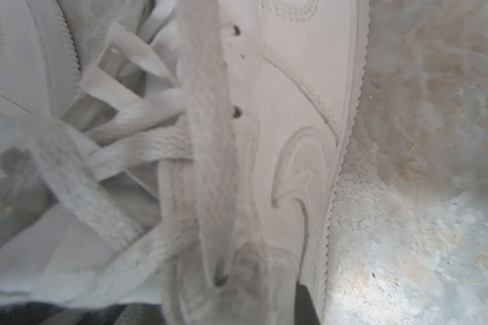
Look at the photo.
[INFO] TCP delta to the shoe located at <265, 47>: Left by 0.6cm, up by 7.1cm and forward by 3.0cm
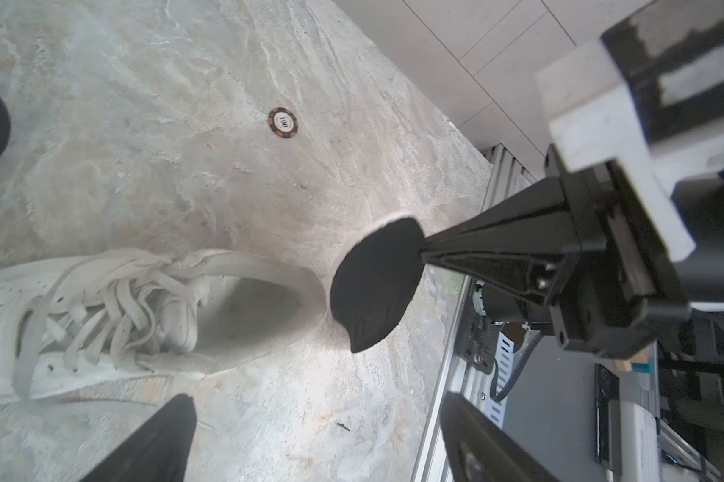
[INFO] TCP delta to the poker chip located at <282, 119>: Left by 4.9cm, up by 5.3cm and forward by 33.5cm
